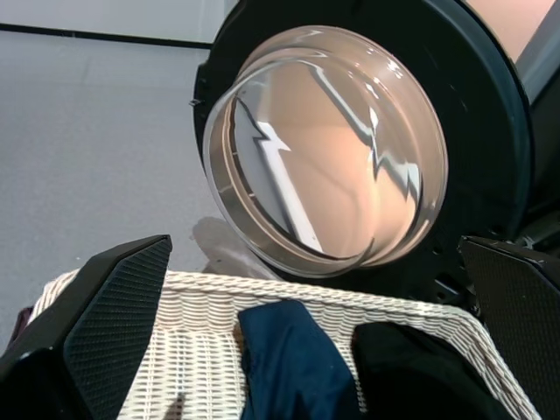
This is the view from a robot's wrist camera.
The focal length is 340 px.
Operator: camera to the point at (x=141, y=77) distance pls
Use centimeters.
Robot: 134.6 cm
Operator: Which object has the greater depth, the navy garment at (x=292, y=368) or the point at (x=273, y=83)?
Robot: The point at (x=273, y=83)
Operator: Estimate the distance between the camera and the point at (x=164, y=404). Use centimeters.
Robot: 27.8 cm
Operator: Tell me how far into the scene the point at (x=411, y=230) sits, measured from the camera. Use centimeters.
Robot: 35.4 cm
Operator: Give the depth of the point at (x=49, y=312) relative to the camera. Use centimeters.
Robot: 6.7 cm
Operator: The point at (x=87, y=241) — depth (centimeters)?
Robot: 74.5 cm
